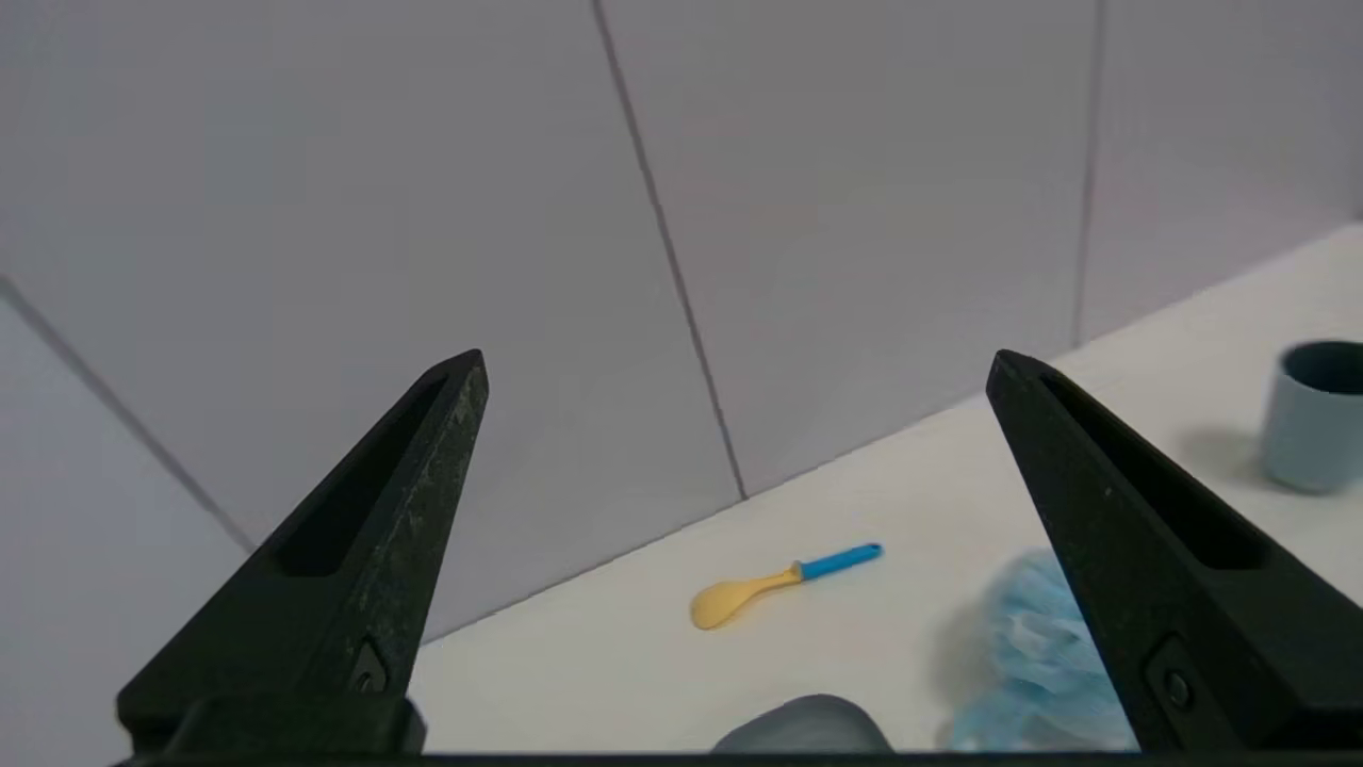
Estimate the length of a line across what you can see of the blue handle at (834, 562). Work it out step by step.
Physical span ≈ 7.5 cm
Edge pixels: (799, 572), (882, 550)
Apparent span = √((882 − 799)² + (572 − 550)²) = 86 px
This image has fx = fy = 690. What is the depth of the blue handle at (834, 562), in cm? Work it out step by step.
Distance from the camera = focal length × physical span / apparent span = 690 × 7.5 / 86 = 60.2 cm
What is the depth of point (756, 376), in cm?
62.6
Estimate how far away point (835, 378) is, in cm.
65.9
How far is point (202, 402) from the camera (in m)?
0.477
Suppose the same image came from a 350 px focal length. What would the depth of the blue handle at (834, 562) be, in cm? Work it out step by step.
Distance from the camera = focal length × physical span / apparent span = 350 × 7.5 / 86 = 30.5 cm
